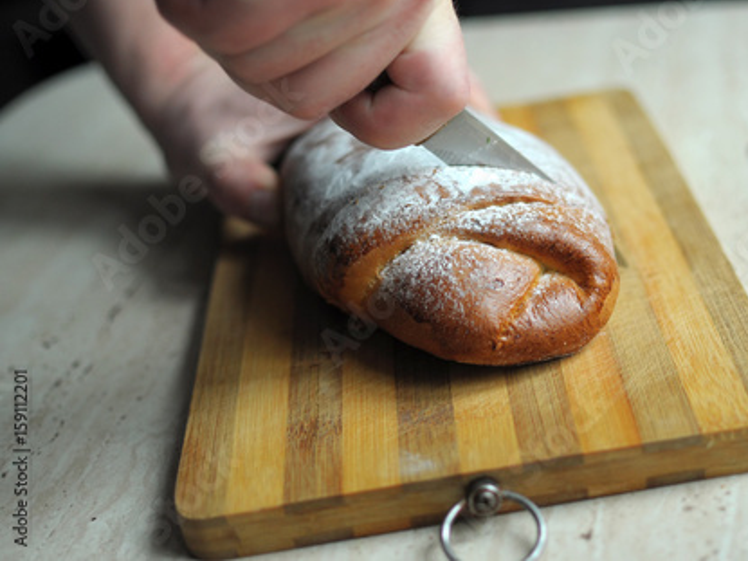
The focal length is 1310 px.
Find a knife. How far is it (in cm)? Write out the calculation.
Pixel: (469, 141)
Opposite edges: (366, 89), (552, 181)
Size in the image = √((552 - 366)² + (181 - 89)²) = 208 px
True size ≈ 8.7 cm
Distance = focal length × true size / size in the image = 1310 × 8.7 / 208 = 54.8 cm
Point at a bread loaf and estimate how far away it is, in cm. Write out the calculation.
Pixel: (453, 248)
Opposite edges: (283, 193), (615, 294)
Size in the image = √((615 - 283)² + (294 - 193)²) = 347 px
True size ≈ 14.1 cm
Distance = focal length × true size / size in the image = 1310 × 14.1 / 347 = 53.2 cm
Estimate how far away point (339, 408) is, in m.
0.525
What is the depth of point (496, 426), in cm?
50.2
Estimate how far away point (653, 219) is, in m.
0.616
